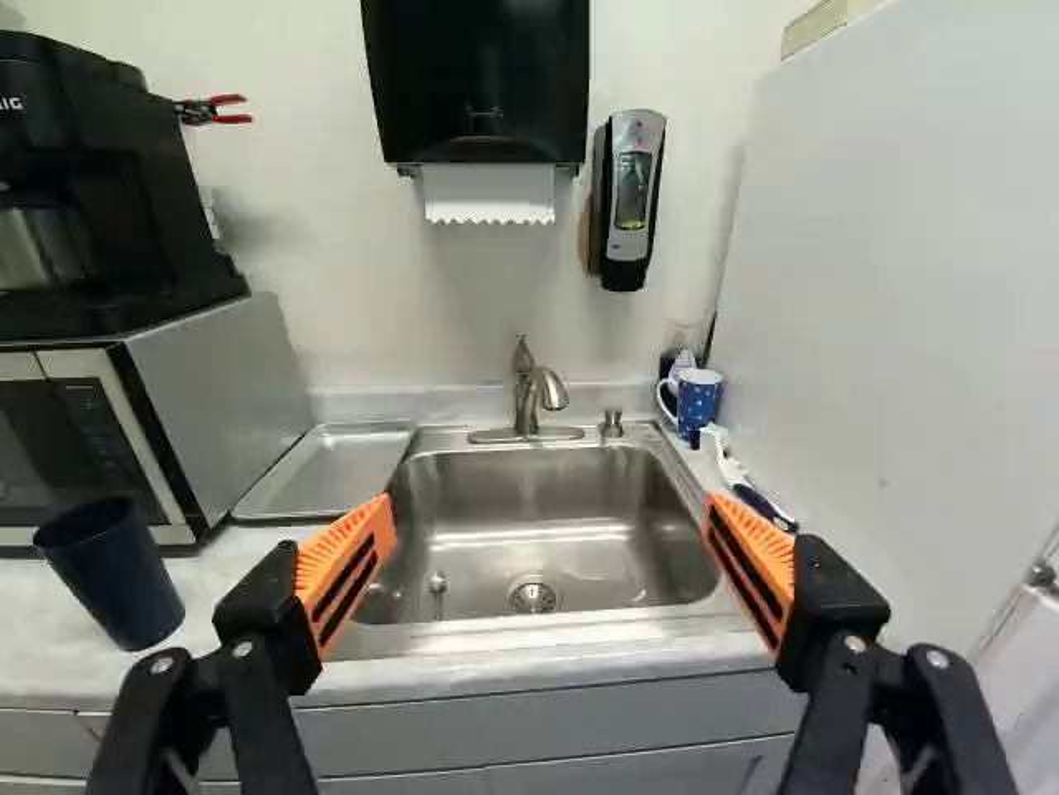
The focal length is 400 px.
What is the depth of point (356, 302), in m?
0.848
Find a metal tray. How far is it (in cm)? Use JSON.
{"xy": [340, 464], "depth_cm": 79.9}
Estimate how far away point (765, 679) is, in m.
0.461
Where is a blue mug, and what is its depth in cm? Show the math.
Location: (697, 385)
Endpoints: (676, 373), (711, 419)
Apparent span = sqrt((711 - 676)**2 + (419 - 373)**2) = 58 px
Physical span ~ 12.1 cm
Distance from the camera = focal length * physical span / apparent span = 400 * 12.1 / 58 = 83.4 cm
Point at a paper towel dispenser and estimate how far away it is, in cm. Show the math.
Location: (480, 81)
Endpoints: (373, 86), (586, 86)
Apparent span = 586 - 373 = 213 px
Physical span ~ 28.5 cm
Distance from the camera = focal length * physical span / apparent span = 400 * 28.5 / 213 = 53.5 cm
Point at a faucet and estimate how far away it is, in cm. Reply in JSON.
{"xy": [538, 385], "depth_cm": 67.6}
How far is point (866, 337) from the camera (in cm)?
47.9
